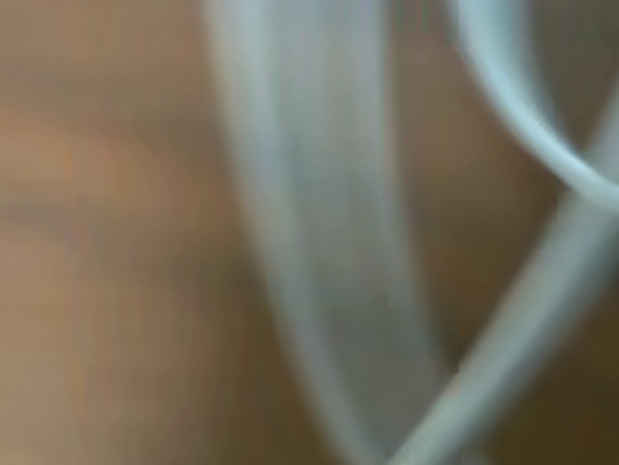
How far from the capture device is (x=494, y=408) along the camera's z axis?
0.106 m

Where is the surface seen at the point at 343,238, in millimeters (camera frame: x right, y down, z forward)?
(4, 1, 115)

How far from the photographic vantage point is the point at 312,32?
121 mm

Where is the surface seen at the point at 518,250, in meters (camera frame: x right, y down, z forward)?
(0.023, 0.002, 0.110)

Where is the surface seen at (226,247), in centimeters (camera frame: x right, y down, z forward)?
(-0.9, 0.2, 11.8)

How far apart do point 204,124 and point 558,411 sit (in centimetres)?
5.3

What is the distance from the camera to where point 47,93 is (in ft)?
0.416

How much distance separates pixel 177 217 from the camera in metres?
0.120

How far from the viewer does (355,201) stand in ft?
0.378

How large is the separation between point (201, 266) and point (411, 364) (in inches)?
1.05

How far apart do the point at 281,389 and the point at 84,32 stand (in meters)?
0.051

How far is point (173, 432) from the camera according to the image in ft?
0.375

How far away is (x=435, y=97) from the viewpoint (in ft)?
0.379

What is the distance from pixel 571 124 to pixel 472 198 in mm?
14

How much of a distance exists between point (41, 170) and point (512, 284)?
58 millimetres

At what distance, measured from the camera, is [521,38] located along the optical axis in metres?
0.115

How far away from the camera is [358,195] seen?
11.5 cm
